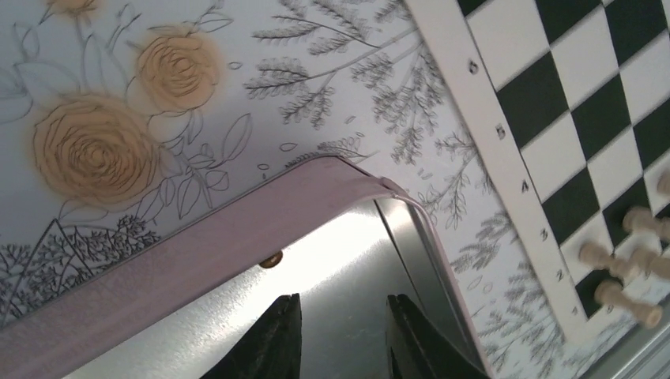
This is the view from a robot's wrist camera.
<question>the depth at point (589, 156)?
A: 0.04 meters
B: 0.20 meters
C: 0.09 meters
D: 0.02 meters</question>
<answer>B</answer>
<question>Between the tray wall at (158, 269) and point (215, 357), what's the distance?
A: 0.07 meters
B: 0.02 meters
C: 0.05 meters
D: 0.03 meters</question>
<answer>A</answer>
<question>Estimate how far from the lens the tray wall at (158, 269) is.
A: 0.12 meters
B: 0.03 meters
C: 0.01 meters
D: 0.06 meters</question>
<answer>A</answer>
